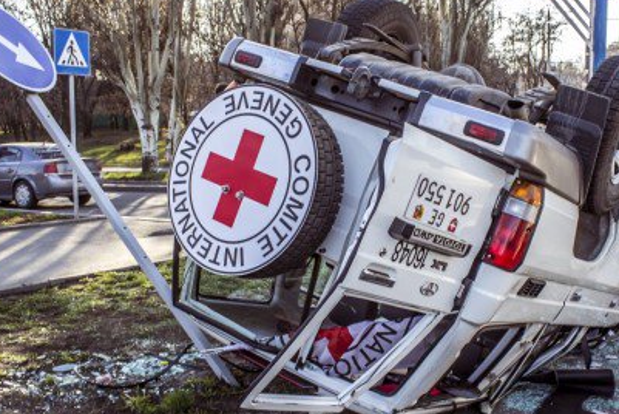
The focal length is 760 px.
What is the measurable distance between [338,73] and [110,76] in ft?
69.8

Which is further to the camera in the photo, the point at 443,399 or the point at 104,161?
the point at 104,161

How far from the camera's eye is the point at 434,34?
27631 mm

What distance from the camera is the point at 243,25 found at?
1800cm

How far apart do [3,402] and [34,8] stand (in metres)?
34.7

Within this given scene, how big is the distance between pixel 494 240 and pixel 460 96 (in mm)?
758

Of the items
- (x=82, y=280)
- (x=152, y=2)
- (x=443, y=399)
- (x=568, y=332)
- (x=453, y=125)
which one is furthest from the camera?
(x=152, y=2)

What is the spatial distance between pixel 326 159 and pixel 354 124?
1.10ft

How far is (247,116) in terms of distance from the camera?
10.7 feet

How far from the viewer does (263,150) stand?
3205mm

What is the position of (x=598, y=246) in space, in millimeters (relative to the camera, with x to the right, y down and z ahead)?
(1481, 202, 3801)

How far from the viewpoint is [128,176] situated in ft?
76.1

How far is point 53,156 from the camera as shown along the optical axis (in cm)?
1700

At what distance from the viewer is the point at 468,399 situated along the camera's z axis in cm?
359

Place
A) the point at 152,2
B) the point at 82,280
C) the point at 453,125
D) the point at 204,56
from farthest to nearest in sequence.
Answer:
the point at 204,56 > the point at 152,2 > the point at 82,280 > the point at 453,125

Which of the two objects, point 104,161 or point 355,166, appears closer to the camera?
point 355,166

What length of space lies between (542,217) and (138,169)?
26698 mm

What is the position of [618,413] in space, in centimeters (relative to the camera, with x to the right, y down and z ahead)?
(171, 114, 408)

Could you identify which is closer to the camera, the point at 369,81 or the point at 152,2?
the point at 369,81

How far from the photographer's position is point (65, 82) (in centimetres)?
4527

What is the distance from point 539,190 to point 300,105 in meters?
1.05

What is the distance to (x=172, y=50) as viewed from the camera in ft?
73.3

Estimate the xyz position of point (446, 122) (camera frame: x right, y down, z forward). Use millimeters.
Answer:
(546, -335, 2990)
